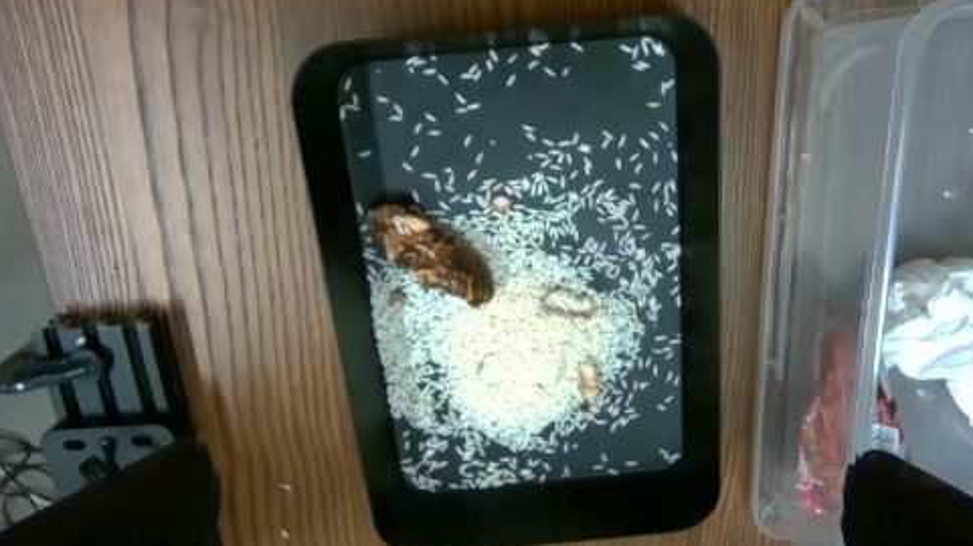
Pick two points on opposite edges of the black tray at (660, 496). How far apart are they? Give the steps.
Physical size ≈ 20.4 cm
Edges: (335, 303), (716, 271)
Size in the image = sqrt((716 - 335)^2 + (303 - 271)^2) = 382 px
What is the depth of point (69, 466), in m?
0.344
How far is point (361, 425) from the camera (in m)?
0.370
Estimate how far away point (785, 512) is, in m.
0.401
